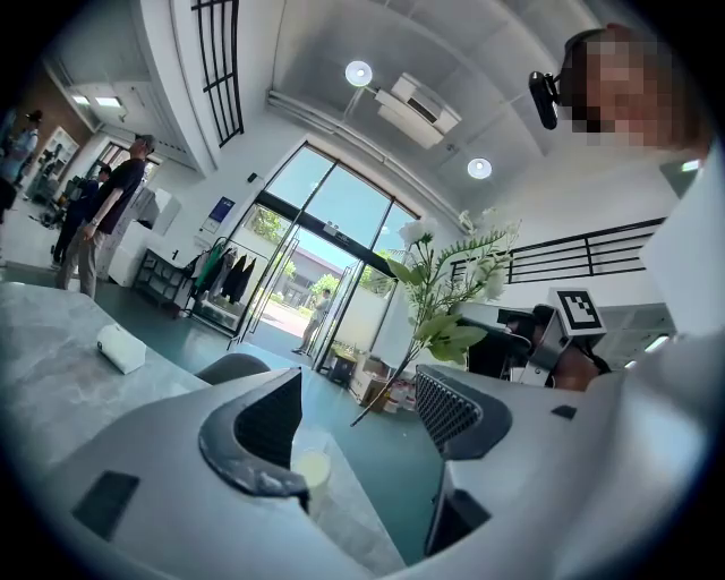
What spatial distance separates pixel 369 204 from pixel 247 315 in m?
3.692

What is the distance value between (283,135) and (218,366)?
4.526m

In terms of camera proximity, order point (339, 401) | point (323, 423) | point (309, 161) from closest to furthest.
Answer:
point (323, 423) < point (339, 401) < point (309, 161)

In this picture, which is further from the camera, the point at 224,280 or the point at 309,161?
the point at 309,161

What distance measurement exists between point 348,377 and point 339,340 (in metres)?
0.785

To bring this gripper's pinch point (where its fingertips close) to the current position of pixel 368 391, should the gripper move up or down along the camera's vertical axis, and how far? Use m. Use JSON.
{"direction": "down", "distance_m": 1.689}

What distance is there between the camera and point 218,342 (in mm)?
2169

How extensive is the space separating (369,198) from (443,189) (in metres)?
2.344

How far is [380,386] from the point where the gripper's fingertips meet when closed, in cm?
301.1

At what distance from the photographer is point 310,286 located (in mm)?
3668

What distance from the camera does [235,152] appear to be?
245.8 cm

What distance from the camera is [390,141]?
12.235ft

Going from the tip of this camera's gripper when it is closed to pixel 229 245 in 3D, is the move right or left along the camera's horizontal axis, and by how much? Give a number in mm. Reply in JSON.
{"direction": "left", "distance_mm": 2379}

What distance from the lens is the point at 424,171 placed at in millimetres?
4138

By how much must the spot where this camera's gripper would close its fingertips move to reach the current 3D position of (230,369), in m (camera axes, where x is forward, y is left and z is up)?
(0.511, 0.605, -0.334)

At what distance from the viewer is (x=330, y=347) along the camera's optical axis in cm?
336.3

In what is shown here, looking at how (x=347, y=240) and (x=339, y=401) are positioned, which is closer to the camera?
(x=339, y=401)

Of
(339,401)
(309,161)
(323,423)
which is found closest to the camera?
(323,423)

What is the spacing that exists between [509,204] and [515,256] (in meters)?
1.647

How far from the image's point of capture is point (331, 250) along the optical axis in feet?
12.420

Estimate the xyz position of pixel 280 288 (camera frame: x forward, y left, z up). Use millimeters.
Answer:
(3430, 1719, -61)

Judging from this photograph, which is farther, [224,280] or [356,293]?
[356,293]

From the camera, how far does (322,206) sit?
11.546ft

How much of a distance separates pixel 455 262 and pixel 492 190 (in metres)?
2.462

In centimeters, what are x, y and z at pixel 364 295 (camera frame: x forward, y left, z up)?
(380.2, -6.7, -21.6)

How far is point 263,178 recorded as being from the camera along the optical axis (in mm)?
2729

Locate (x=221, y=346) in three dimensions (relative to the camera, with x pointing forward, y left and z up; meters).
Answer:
(2.122, 2.158, -0.940)
